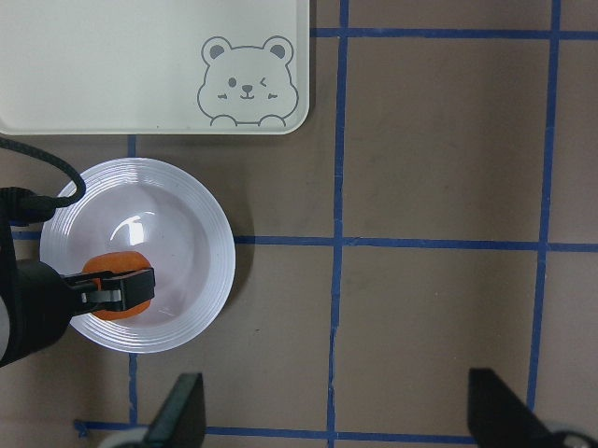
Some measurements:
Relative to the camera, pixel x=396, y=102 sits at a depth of 19.6 inches.
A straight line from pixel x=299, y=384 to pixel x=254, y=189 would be 9.5 inches long.
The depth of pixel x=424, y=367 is 20.5 inches.
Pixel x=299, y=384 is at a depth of 20.8 inches.
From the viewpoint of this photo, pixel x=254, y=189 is 20.1 inches away.
